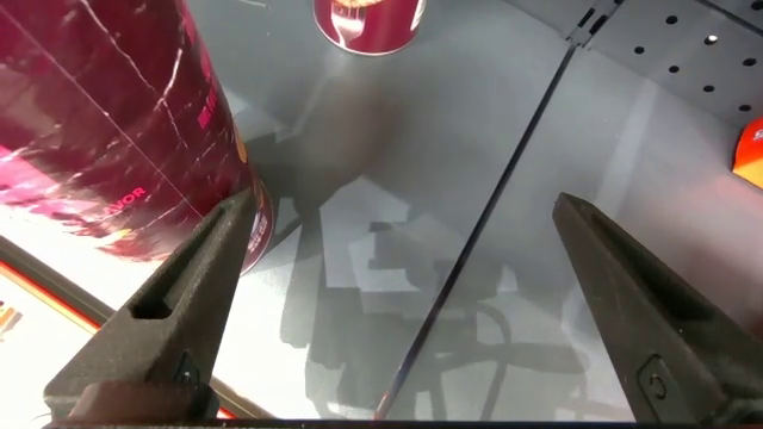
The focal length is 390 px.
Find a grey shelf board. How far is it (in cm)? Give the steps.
Pixel: (398, 125)
Edges: (377, 58), (377, 403)
Span in the image = 403 - 58 = 345 px
Real span ≈ 20.3 cm
Depth = focal length * real span / span in the image = 390 * 20.3 / 345 = 22.9 cm
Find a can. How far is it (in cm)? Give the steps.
Pixel: (370, 28)
Edges: (318, 28), (417, 28)
Span in the image = 417 - 318 = 99 px
Real span ≈ 6.3 cm
Depth = focal length * real span / span in the image = 390 * 6.3 / 99 = 24.8 cm
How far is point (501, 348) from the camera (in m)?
0.201
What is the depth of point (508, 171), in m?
0.242
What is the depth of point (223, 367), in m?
0.180
